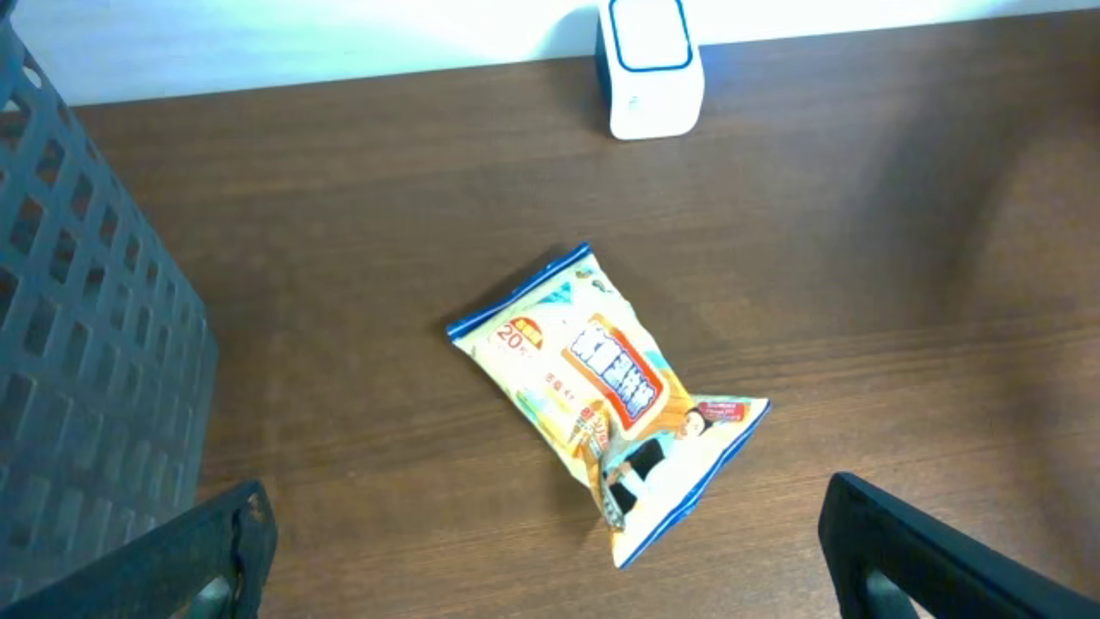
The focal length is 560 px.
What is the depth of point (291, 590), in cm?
35.6
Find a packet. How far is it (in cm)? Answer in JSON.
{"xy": [643, 437], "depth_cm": 36.1}
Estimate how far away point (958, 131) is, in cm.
59.3
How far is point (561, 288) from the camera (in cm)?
42.1
